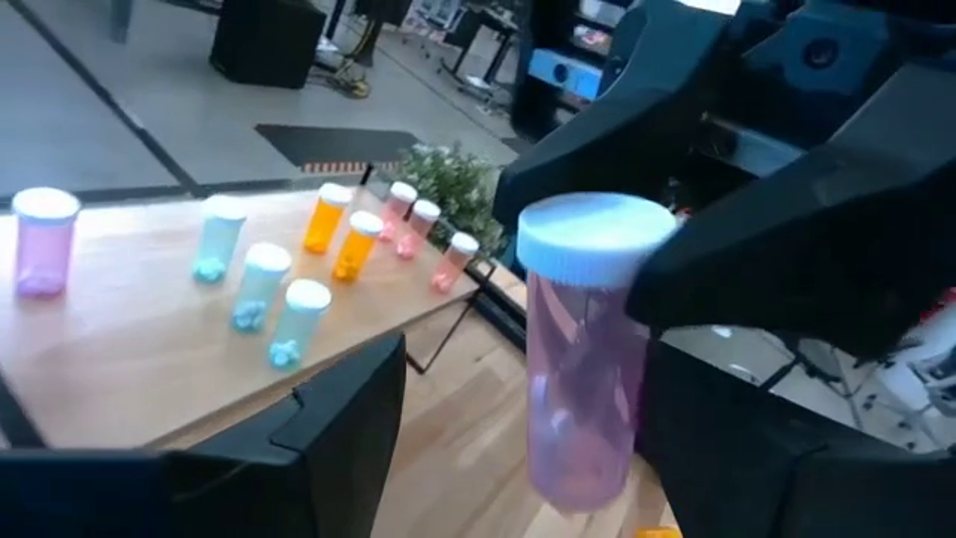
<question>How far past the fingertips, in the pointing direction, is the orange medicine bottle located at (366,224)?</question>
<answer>Approximately 29.9 cm.</answer>
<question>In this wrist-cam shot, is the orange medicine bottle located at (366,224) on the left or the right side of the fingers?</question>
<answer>Left.</answer>
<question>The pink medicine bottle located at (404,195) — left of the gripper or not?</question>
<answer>Yes.</answer>
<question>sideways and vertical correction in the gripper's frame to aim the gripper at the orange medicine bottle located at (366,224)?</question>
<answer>Left by 10.7 cm, down by 4.6 cm.</answer>
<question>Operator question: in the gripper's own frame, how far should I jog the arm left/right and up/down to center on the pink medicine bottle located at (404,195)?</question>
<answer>Left by 9.1 cm, down by 3.9 cm.</answer>
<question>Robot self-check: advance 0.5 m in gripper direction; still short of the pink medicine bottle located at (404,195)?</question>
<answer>No.</answer>
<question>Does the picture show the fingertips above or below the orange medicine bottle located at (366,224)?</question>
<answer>Below.</answer>
